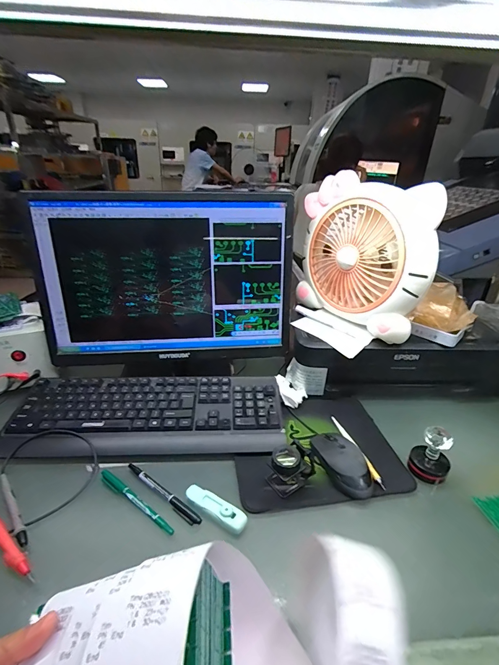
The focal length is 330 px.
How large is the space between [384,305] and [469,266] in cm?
122.0

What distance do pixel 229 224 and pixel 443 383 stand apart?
494 mm

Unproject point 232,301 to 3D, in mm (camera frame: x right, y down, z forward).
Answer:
(-31, -57, 621)

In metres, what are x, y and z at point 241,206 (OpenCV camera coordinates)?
(-0.014, -0.216, 0.574)

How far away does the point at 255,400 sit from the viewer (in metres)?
0.58

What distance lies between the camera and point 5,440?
0.50 meters

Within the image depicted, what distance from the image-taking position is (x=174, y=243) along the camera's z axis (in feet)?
1.90

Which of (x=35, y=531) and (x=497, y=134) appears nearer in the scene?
(x=35, y=531)

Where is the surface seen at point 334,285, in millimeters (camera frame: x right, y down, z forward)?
(165, -91, 651)

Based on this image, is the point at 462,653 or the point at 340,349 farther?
the point at 340,349

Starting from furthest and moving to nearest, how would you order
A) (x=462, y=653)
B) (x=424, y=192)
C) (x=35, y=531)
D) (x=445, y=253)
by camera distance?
(x=445, y=253) > (x=424, y=192) > (x=35, y=531) > (x=462, y=653)

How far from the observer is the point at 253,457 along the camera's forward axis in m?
0.51

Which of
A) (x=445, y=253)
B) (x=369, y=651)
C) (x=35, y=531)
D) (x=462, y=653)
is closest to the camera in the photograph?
(x=369, y=651)

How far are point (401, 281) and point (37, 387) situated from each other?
0.65m

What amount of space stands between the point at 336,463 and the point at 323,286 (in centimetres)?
34.0

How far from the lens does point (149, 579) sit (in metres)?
0.23

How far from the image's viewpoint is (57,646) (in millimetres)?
219

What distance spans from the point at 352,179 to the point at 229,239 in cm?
24.3

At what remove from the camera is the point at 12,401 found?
1.981 ft

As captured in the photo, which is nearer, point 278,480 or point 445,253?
point 278,480

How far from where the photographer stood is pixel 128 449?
0.51 m

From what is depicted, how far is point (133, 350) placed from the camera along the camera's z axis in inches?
24.86

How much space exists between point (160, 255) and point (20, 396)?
0.36m
